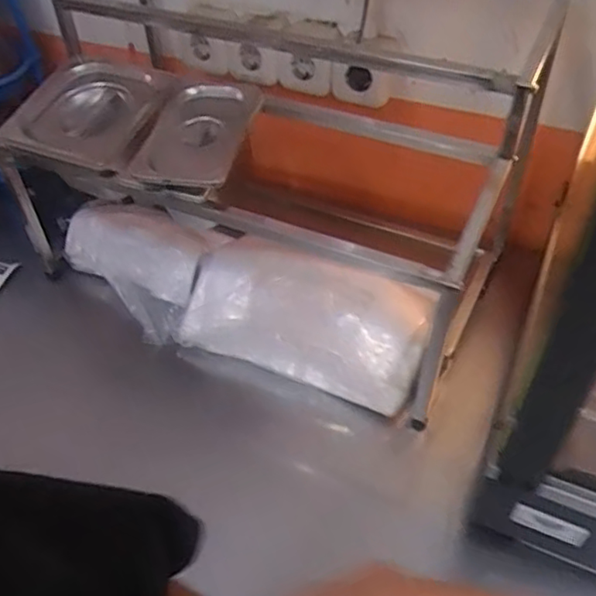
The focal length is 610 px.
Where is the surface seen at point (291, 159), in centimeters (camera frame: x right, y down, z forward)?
(-1.1, -23.2, 101.9)

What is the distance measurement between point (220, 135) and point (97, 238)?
29.0cm

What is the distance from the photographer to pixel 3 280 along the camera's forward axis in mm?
884

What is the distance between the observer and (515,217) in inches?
33.36

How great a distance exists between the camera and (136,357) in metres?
0.89

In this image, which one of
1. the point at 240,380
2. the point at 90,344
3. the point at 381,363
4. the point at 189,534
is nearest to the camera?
the point at 189,534

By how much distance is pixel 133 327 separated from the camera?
88.1cm

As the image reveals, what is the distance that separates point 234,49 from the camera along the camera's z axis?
0.84 meters

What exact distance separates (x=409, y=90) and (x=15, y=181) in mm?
539

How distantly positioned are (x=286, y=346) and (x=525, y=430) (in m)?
0.32

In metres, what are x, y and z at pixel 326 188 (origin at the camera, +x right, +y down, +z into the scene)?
(0.049, -0.191, 1.057)

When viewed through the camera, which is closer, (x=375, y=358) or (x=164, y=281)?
(x=375, y=358)

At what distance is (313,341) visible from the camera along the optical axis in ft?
2.37

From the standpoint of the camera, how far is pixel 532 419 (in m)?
0.48

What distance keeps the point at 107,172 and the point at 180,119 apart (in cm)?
10.7

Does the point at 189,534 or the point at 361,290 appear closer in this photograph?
the point at 189,534

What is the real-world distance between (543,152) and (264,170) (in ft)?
1.46

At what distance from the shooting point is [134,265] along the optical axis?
830mm

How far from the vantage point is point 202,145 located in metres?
0.69

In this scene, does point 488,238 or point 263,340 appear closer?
point 263,340

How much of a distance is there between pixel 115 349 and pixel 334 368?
0.35 metres

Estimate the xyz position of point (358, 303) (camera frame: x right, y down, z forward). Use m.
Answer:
(0.073, 0.006, 0.730)

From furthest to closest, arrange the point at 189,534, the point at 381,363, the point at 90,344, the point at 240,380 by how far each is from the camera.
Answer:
the point at 90,344
the point at 240,380
the point at 381,363
the point at 189,534
